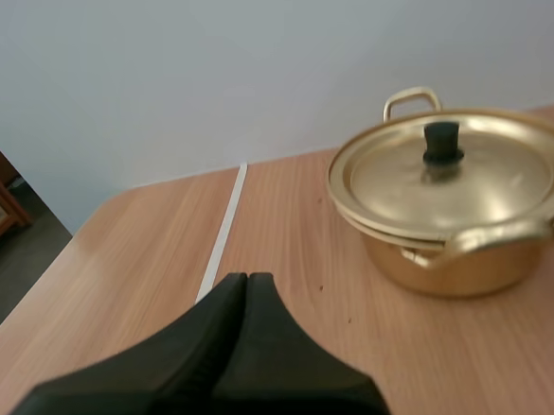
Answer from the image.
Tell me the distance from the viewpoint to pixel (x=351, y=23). 39.4 cm
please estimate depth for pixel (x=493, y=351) 21.6 cm
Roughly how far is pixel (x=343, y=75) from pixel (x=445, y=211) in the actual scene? 26.1 cm
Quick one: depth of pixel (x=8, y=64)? 45.6 cm
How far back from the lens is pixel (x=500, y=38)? 38.7 cm
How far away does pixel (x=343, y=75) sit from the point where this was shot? 42.9 cm
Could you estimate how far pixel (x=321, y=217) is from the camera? 37.1 cm
